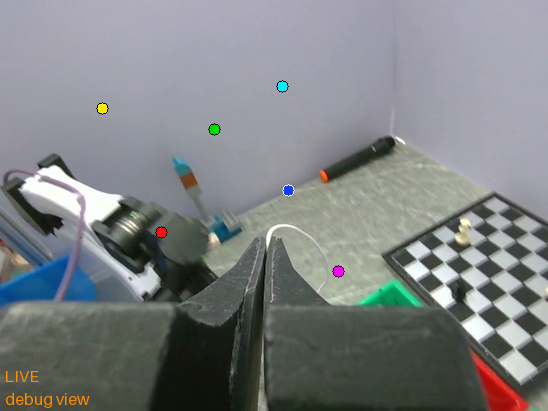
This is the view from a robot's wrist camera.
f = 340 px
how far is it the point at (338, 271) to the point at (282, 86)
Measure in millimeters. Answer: 458
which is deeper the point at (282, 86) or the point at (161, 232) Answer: point at (282, 86)
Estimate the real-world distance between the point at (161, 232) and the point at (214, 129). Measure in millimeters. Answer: 486
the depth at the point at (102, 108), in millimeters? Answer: 677
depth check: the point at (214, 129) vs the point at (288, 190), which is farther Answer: point at (288, 190)
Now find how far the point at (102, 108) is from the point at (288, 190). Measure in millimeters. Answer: 523
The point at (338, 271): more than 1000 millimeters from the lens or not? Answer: No
